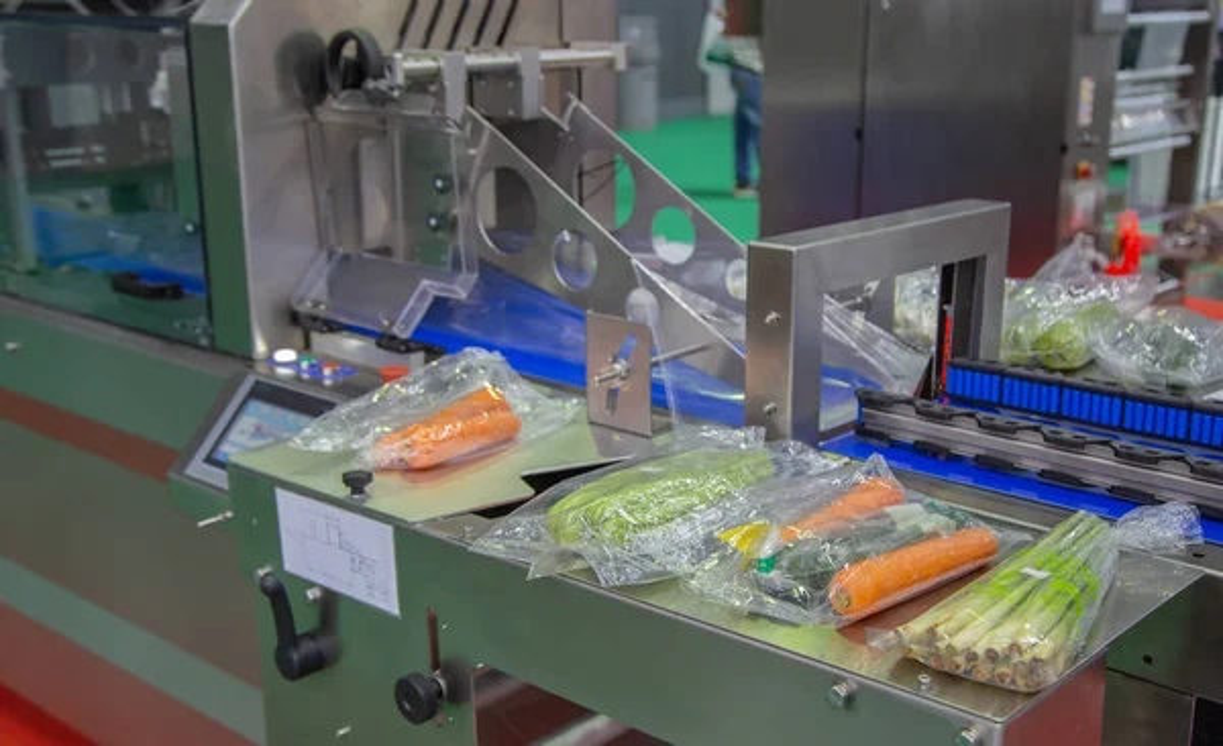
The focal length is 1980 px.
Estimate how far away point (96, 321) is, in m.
3.104
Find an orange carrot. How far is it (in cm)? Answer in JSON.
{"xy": [908, 569], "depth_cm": 183.3}
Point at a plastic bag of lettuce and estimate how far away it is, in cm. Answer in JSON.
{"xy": [1069, 308], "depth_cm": 259.6}
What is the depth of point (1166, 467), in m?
2.074
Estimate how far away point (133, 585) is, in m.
3.091
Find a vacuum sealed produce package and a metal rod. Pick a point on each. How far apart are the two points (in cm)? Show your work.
Vacuum sealed produce package: pixel (653, 510), depth: about 196.7 cm
Metal rod: pixel (512, 62), depth: about 276.1 cm
Gap in the image plane: about 59.6 cm
Depth gap = 276.1 - 196.7 = 79.4 cm
Total distance = sqrt(gap in the image plane^2 + depth gap^2) = sqrt(59.6^2 + 79.4^2) = 99.3 cm
